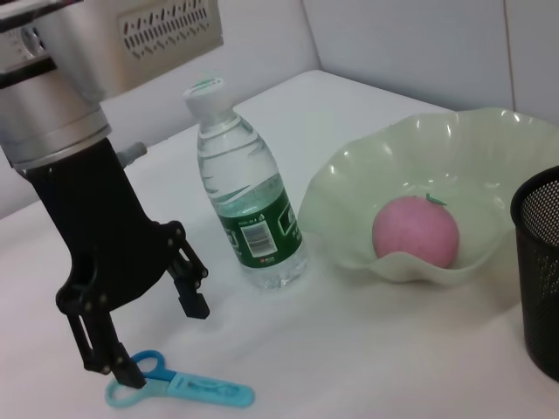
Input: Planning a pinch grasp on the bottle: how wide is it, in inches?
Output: 2.3 inches.
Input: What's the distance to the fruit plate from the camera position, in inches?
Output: 18.9 inches.
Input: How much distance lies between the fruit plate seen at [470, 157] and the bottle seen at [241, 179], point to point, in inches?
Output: 8.6 inches.
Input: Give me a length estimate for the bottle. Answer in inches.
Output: 7.0 inches.
